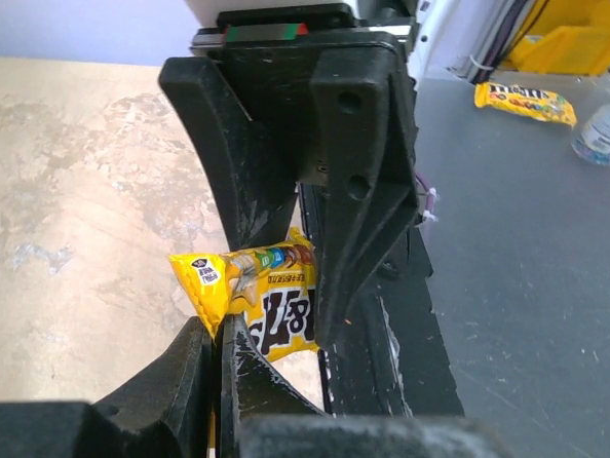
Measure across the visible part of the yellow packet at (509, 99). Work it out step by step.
Physical span ≈ 14.0 cm
Edge pixels: (474, 92), (574, 112)
Span in the image = sqrt((574 - 474)^2 + (112 - 92)^2) = 102 px
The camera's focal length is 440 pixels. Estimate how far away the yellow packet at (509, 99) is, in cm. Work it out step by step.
Depth = focal length * physical span / span in the image = 440 * 14.0 / 102 = 60.4 cm
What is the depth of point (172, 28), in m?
0.634
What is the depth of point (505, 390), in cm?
37.9
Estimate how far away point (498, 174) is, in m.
0.550
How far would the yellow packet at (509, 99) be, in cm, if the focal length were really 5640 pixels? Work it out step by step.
Depth = focal length * physical span / span in the image = 5640 * 14.0 / 102 = 774.1 cm
